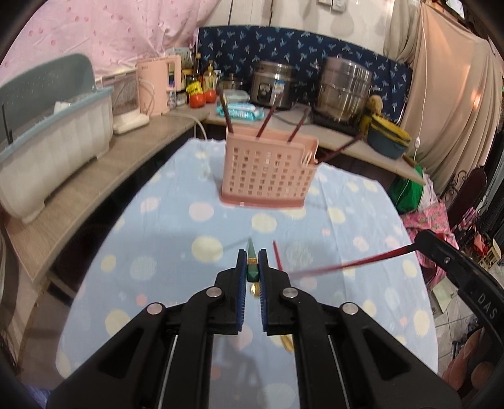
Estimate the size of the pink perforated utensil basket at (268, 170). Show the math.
Real size ~ 15.9 cm
Opposite edges: (266, 207), (274, 130)
Size in pixels = sqrt((274 - 266)**2 + (207 - 130)**2) = 77 px
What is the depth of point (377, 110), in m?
0.814
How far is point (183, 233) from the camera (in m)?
0.324
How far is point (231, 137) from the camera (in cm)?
30.6
